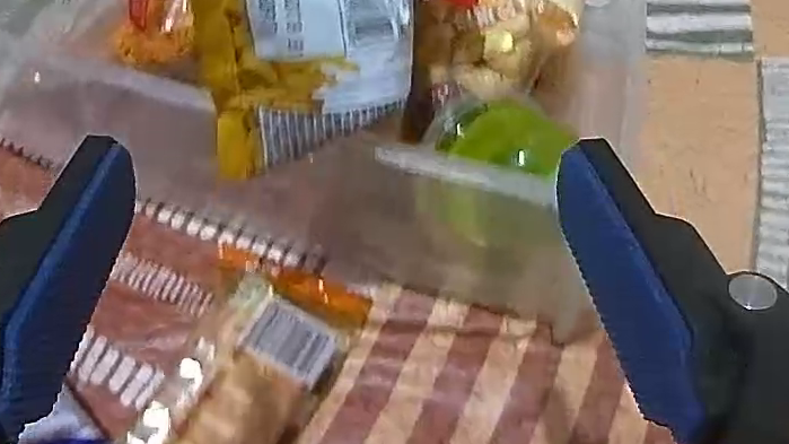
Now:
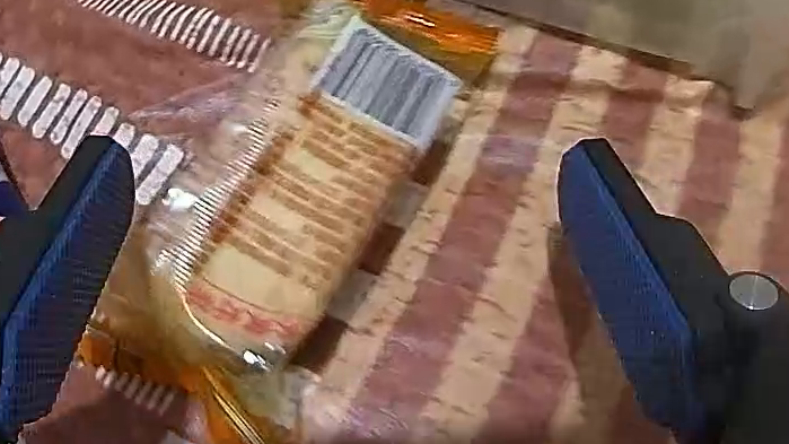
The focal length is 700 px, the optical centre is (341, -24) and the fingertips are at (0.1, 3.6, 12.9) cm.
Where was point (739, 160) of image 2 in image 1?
[555, 380]
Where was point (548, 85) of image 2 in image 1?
[409, 327]
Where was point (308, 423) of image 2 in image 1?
out of view
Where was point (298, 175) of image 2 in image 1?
[230, 399]
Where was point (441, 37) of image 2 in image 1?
[332, 299]
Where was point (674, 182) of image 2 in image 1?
[500, 396]
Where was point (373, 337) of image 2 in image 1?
out of view
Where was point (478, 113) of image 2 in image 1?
[358, 346]
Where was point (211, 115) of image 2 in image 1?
[173, 348]
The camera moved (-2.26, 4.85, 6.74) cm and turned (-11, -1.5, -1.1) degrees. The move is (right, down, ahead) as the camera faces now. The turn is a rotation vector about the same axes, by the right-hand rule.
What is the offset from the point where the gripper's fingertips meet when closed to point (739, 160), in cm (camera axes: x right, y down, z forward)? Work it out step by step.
Same point in image 1: (555, 380)
Lens distortion: too large to triangulate
Estimated depth ≈ 14.2 cm
Right of the camera ≈ 9.4 cm
Down from the camera ≈ 4.4 cm
From the fingertips = (right, down, depth) - fingertips = (9.4, 4.4, 14.2) - (0.1, 3.6, 12.9) = (9.3, 0.8, 1.3) cm
Between the fingers? no
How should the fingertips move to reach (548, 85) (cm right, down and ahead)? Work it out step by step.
Same point in image 1: (409, 327)
Lens distortion: significant, but it mostly cancels in the depth
Without the rotation = (409, 327) rotated by (11, 1.5, 1.1) degrees = (417, 174)
Parallax in x = 417 - 548 = -131 px
Pixels from centre = 417 - 341 = 76 px
Depth = (focal length · move right - pixels from centre · move ahead) / parallax = (700 · (-2.26) - 76 · 6.74) / (-131) = (-1582 - 512.24) / (-131) = -2094.24 / (-131) = 16.0 cm
Right of the camera ≈ 4.9 cm
Down from the camera ≈ 2.6 cm
From the fingertips = (right, down, depth) - fingertips = (4.9, 2.6, 16.0) - (0.1, 3.6, 12.9) = (4.8, -1.0, 3.1) cm
Between the fingers? no
